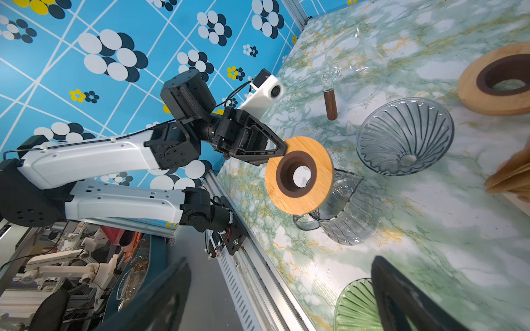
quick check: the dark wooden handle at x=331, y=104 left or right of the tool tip Right.
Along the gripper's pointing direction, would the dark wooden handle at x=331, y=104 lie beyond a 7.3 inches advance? Yes.
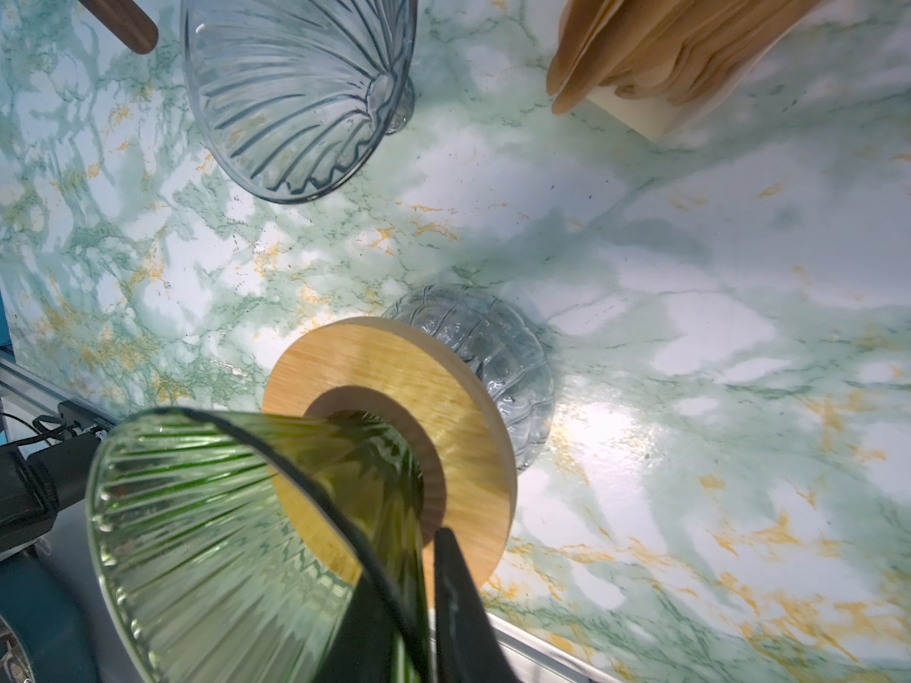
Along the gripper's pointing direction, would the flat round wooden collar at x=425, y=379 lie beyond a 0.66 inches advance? Yes.
